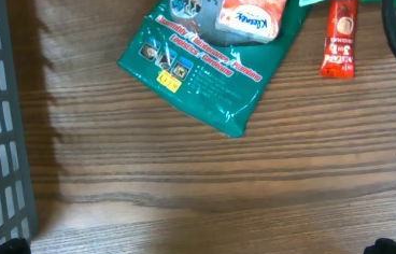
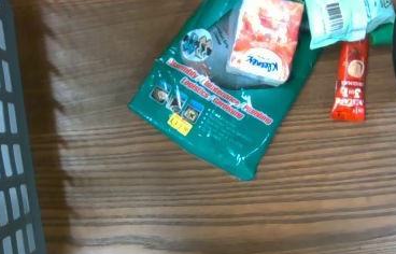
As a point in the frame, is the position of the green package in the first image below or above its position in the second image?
above
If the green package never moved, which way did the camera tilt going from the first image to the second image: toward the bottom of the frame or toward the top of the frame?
toward the top of the frame
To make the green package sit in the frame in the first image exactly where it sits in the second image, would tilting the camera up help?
yes
